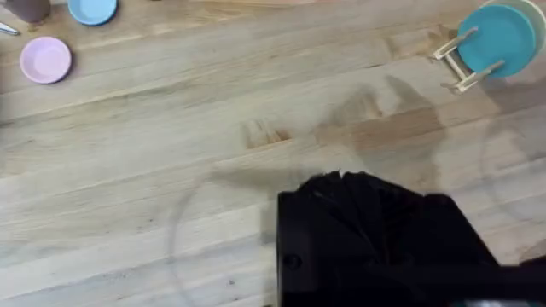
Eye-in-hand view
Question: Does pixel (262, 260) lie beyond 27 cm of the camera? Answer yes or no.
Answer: yes

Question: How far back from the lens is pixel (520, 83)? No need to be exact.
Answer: 55 cm

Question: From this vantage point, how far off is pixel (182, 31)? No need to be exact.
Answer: 54 cm

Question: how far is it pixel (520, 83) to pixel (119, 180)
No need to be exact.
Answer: 71 cm

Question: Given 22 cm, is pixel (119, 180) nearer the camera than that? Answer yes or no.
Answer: no

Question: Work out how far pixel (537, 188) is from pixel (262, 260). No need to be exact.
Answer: 48 cm

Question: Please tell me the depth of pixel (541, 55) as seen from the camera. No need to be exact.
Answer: 56 cm

